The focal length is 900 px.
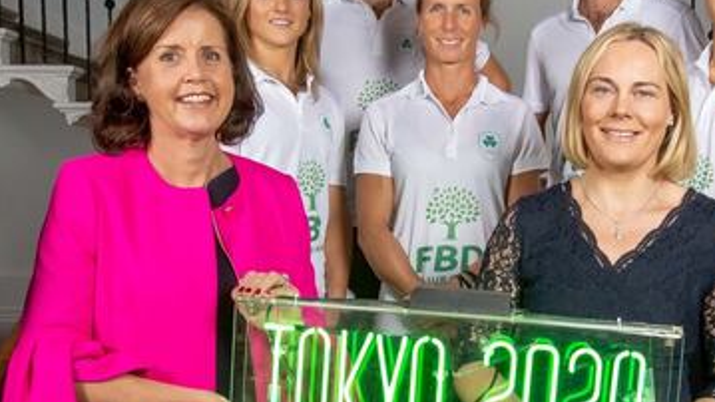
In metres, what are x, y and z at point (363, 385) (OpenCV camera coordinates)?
(0.01, 0.28, 1.33)

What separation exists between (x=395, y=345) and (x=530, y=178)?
1268 millimetres

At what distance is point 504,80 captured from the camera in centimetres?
283

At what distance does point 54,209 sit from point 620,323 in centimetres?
92

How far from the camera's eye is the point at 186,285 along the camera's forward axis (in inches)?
59.0

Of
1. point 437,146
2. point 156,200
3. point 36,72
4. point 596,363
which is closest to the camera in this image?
point 596,363

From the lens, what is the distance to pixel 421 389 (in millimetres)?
1320

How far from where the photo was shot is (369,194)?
2.43 metres

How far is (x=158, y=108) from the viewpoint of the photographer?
1.54 meters

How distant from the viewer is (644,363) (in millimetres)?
1268

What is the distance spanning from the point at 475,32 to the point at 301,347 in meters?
1.34

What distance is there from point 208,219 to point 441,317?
0.47 m

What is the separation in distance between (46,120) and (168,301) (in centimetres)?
530

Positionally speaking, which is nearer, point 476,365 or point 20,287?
point 476,365

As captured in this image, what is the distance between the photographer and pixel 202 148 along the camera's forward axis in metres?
1.56

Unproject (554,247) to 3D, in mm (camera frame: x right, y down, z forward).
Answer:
(356, 85, 1599)

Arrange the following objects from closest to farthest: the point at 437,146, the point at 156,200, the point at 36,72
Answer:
the point at 156,200 < the point at 437,146 < the point at 36,72

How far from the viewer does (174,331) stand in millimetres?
1490

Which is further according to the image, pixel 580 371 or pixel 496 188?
pixel 496 188

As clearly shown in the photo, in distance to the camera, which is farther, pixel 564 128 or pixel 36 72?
pixel 36 72

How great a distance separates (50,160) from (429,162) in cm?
467

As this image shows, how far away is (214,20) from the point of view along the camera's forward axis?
1.58m

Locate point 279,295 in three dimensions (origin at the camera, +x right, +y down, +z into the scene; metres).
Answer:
(-0.12, 0.15, 1.41)
